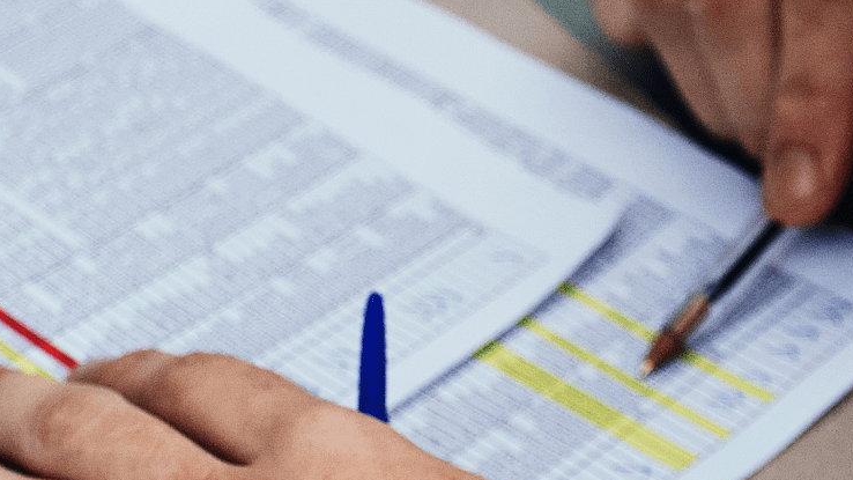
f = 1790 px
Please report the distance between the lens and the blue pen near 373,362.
48.8 centimeters.

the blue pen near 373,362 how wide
0.8 centimeters.

